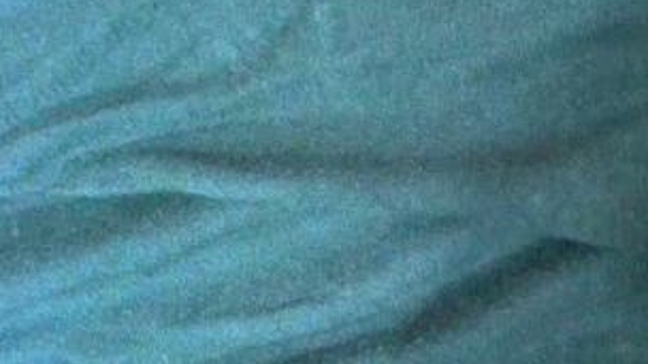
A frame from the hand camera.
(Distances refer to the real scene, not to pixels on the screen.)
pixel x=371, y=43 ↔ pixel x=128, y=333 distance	87 mm
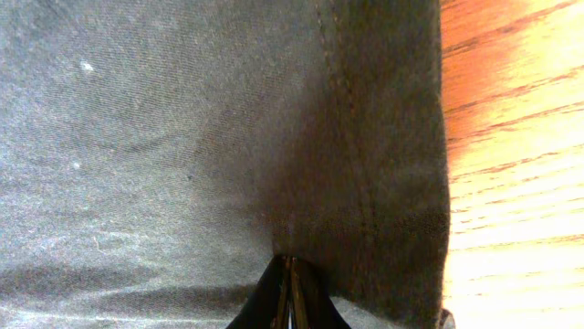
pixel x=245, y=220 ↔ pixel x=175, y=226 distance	24 mm
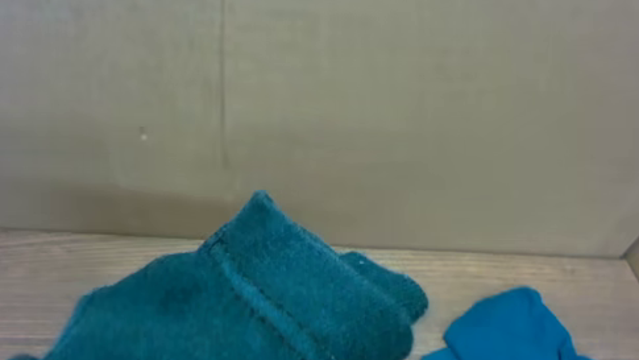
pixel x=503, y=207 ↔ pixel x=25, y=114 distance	645 mm
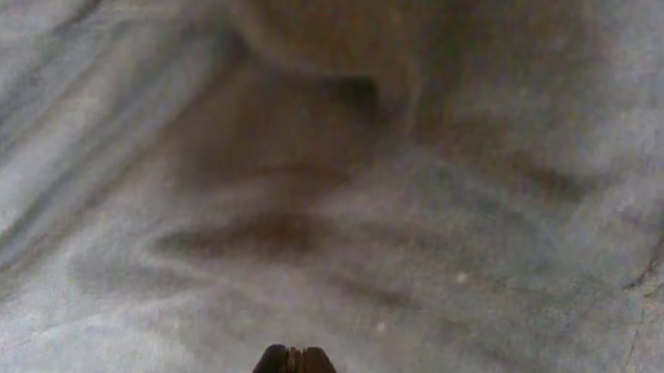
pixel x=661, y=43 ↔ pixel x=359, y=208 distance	66 mm
